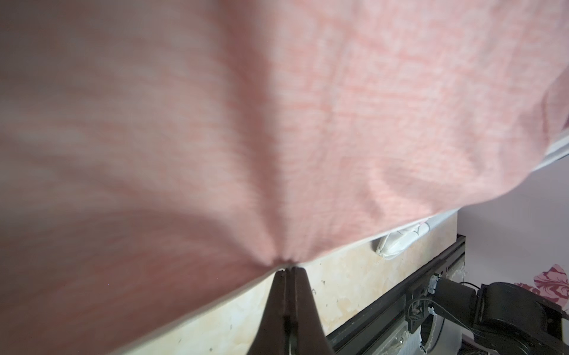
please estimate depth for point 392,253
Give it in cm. I'd estimate 25.8 cm.
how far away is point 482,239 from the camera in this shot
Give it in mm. Depth: 559 mm.
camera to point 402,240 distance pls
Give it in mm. Close to 254 mm.
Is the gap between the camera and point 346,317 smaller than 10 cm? no
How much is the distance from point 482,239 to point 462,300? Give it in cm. Approximately 35.0 cm.
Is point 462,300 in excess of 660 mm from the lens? no
